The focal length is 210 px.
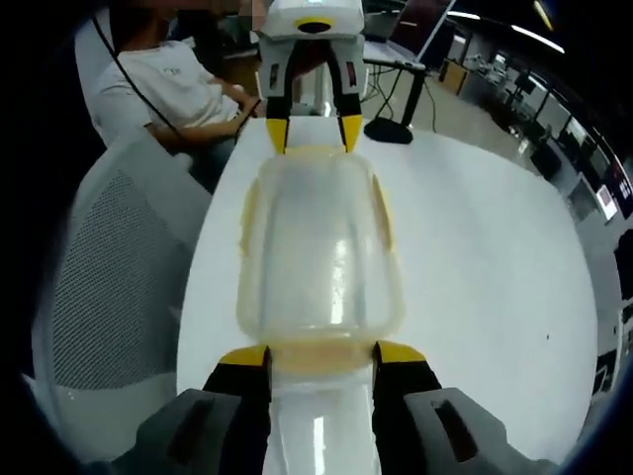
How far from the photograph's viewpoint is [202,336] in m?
0.189

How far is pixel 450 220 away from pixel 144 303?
1.417 ft

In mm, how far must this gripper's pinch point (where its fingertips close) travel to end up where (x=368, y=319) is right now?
63

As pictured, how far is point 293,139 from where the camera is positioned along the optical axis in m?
0.353

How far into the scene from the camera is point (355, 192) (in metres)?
0.229

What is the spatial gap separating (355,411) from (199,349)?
17.9 centimetres

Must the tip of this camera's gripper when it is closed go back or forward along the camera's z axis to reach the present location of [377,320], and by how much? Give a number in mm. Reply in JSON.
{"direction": "forward", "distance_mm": 57}

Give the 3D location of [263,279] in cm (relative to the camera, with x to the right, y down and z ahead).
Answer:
(-5.2, 3.3, 18.9)

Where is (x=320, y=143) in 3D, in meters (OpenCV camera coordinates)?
(0.003, -0.180, 0.347)

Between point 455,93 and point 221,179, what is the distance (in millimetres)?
4952

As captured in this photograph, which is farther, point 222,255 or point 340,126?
point 222,255

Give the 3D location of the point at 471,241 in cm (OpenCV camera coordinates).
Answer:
(23.5, -0.4, 26.3)

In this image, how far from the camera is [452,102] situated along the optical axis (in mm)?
2495

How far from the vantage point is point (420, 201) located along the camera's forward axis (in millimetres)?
292

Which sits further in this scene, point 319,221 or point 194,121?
point 194,121

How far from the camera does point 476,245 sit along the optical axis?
0.260 m

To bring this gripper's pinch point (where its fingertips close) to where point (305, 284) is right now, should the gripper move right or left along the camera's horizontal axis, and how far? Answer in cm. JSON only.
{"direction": "left", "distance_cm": 2.4}

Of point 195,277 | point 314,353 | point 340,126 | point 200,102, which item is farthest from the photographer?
point 200,102

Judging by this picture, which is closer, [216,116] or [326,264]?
[326,264]

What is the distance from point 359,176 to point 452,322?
0.699 feet

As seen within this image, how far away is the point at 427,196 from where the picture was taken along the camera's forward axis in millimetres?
299

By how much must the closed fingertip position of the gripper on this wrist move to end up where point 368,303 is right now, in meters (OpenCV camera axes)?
(0.034, -0.001, 0.058)

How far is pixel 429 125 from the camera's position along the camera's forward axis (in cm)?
188.0

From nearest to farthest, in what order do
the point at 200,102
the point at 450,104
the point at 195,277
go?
the point at 195,277 < the point at 200,102 < the point at 450,104

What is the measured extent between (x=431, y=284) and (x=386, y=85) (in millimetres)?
2915

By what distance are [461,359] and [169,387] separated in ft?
1.182

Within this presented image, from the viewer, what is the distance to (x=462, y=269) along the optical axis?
240 millimetres
